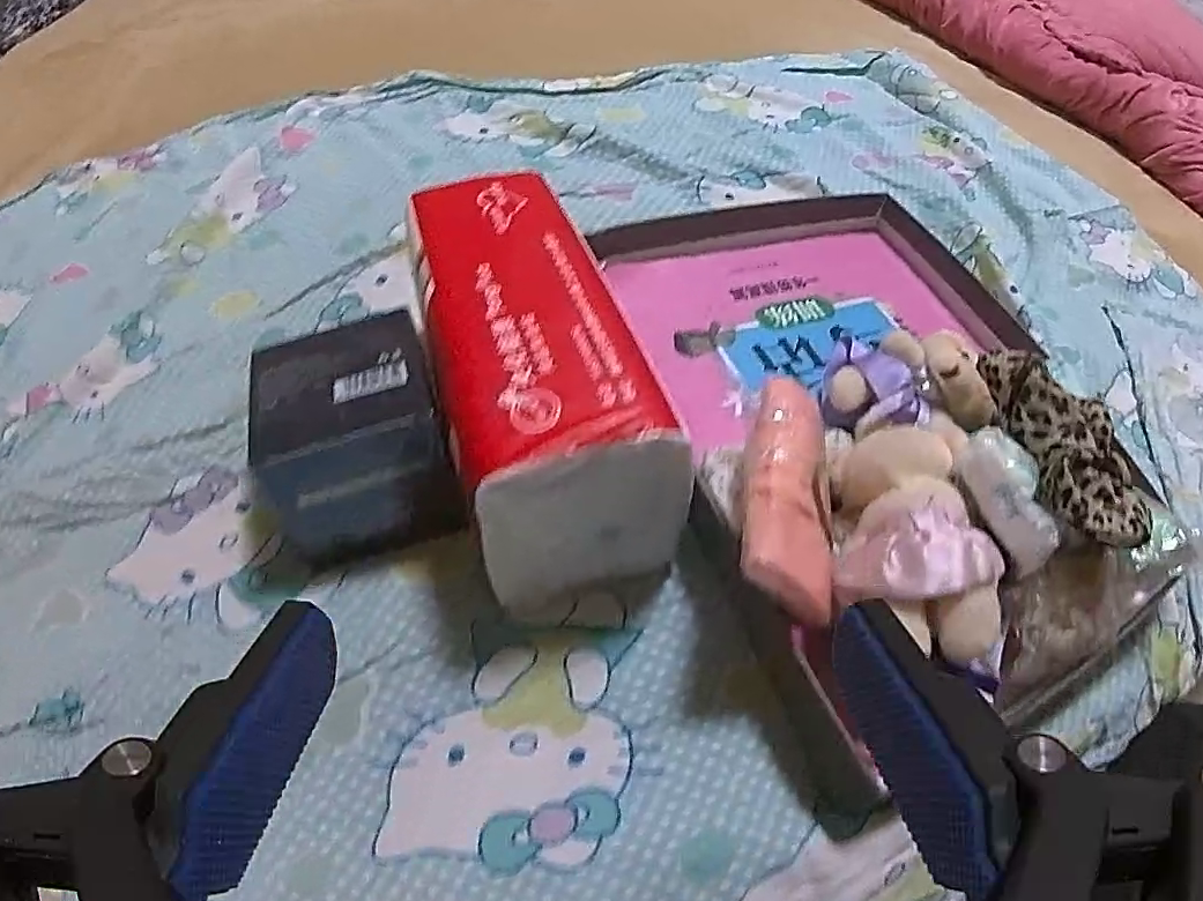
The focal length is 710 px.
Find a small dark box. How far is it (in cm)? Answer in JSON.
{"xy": [343, 429], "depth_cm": 25.2}
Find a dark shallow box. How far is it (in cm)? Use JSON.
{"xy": [944, 273], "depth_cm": 39.6}
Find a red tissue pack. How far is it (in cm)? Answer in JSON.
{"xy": [546, 371], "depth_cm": 24.0}
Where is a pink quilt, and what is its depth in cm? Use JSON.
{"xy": [1060, 24], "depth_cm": 65.0}
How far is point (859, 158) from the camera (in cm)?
51.5
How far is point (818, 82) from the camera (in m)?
0.611
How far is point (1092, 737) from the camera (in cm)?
23.6
